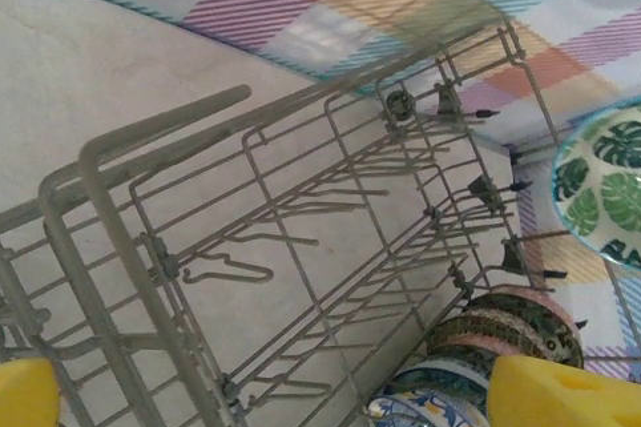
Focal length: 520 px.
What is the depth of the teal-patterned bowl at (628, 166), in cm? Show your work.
Actual size ≈ 10.6 cm
Edges: (626, 101), (626, 265)
Size in pixels = 265 − 101 = 164 px
Depth = focal length × actual size ÷ size in pixels = 520 × 10.6 ÷ 164 = 33.6 cm
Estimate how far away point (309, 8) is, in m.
0.47
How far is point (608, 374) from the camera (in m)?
0.70
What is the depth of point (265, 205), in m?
0.45
